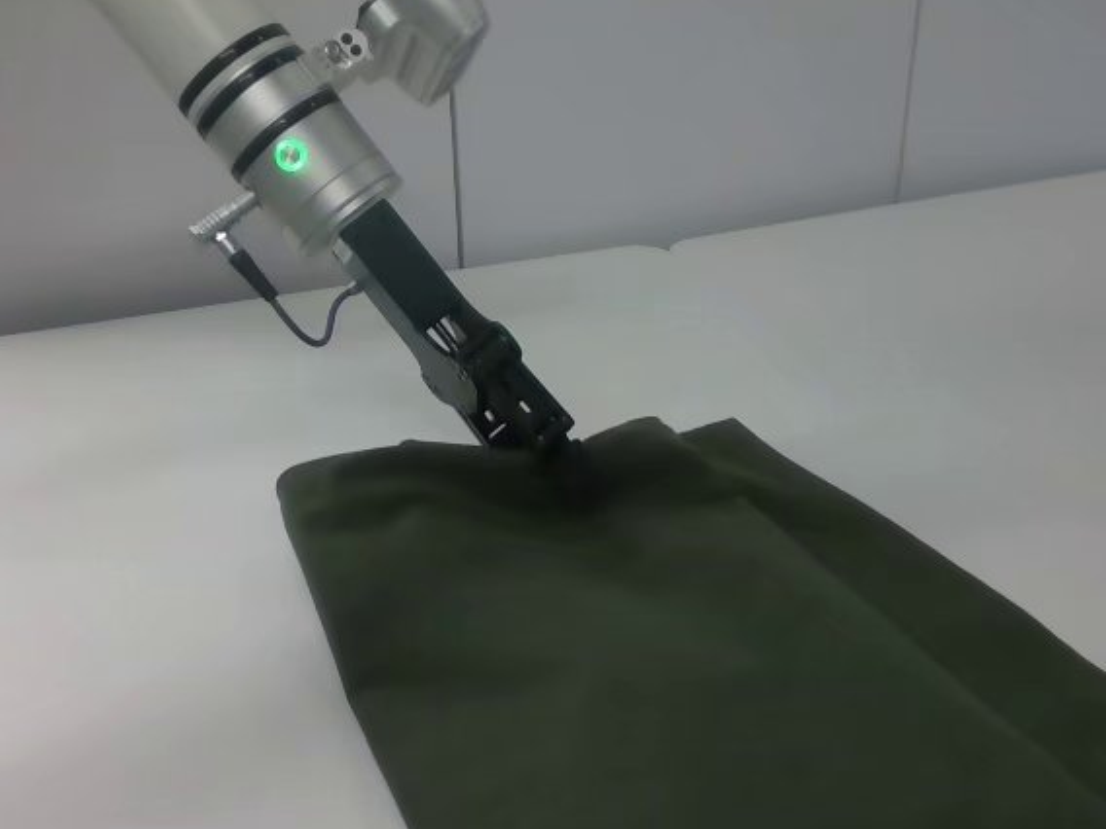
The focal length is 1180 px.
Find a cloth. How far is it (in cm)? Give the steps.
Location: (719, 658)
Endpoints: (328, 634), (1050, 634)
Apparent size = 1050 - 328 = 722 px
Physical size ≈ 27.9 cm
Distance = focal length * physical size / apparent size = 1180 * 27.9 / 722 = 45.6 cm
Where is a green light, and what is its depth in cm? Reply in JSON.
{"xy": [291, 152], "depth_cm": 50.0}
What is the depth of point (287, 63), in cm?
50.2
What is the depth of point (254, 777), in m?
0.407
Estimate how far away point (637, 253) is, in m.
0.903
